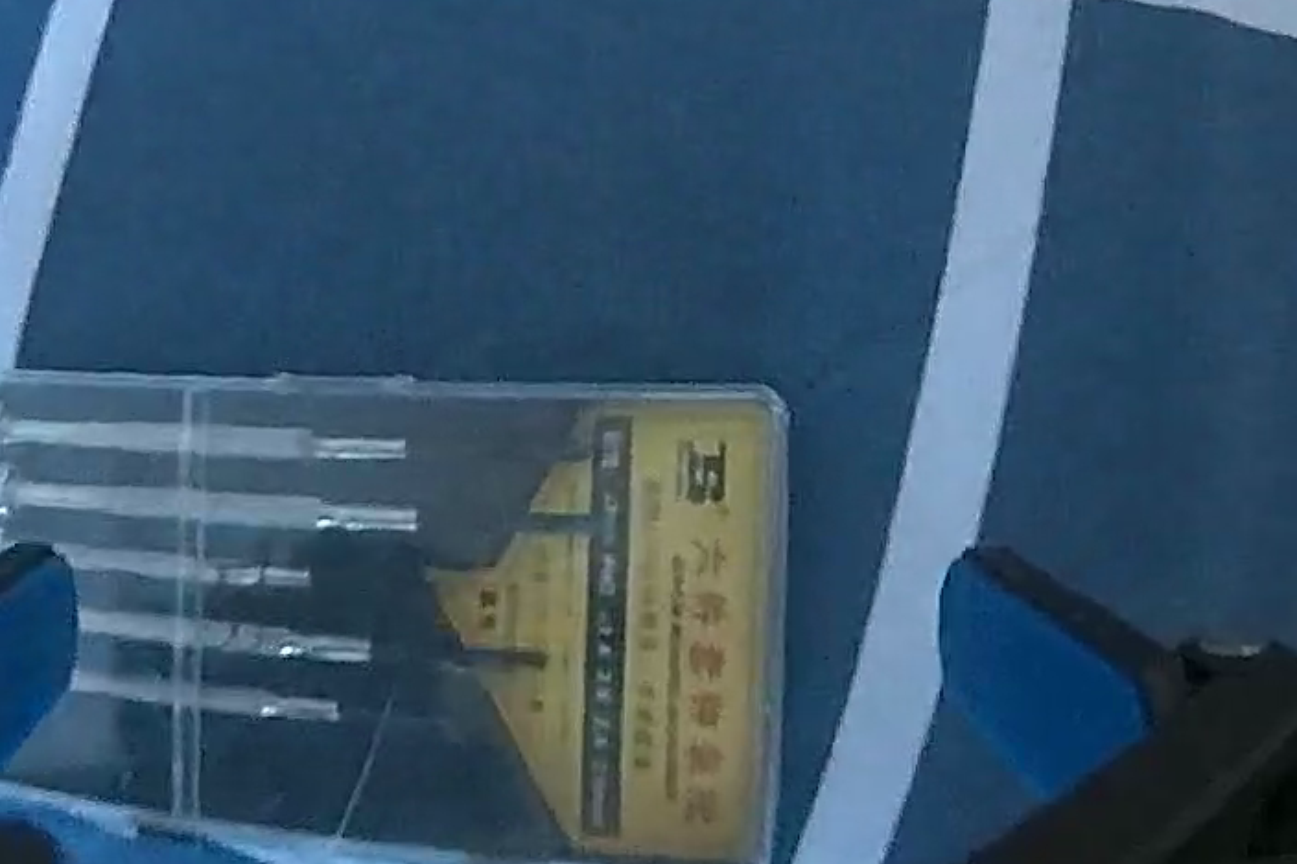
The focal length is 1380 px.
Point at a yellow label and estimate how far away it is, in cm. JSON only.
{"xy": [640, 562], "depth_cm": 17.5}
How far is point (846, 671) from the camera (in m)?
0.173
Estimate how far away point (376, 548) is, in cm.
18.3
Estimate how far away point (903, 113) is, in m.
0.185
